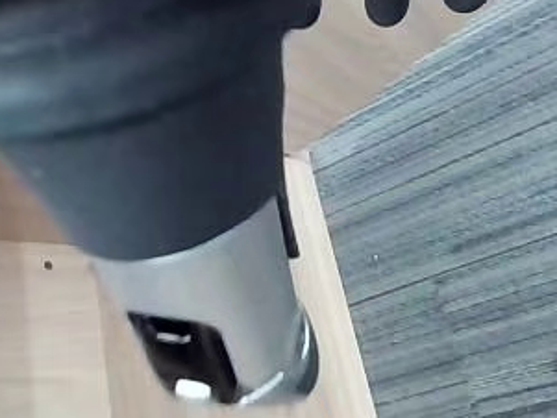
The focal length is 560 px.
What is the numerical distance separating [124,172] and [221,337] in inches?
1.41

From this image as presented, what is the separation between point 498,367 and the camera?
1.959ft

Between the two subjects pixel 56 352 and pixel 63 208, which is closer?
pixel 63 208

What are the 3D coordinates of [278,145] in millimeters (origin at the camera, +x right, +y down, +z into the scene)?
(0, -10, 84)

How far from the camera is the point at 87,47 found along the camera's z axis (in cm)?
6.0

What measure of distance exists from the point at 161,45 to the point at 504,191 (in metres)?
0.609

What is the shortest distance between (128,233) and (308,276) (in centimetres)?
61.5

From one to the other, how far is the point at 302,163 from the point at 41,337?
38.7 cm

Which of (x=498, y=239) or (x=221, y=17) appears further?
(x=498, y=239)

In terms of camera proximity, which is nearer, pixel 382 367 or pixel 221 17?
pixel 221 17

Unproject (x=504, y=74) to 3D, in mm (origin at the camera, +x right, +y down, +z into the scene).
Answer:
(262, -156, 621)

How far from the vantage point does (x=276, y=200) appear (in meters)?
0.094

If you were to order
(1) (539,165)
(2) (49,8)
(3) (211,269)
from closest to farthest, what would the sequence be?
(2) (49,8)
(3) (211,269)
(1) (539,165)

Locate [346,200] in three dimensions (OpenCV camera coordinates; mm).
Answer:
(89, -12, 723)

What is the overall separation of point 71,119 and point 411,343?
0.637m

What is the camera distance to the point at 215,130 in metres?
0.075

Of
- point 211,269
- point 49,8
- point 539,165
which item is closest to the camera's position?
point 49,8

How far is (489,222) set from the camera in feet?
2.023

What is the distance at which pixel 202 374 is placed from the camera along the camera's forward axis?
0.101 meters

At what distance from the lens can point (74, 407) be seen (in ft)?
2.328

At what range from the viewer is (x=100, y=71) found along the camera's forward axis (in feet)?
0.202

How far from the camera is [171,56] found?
6.2 cm
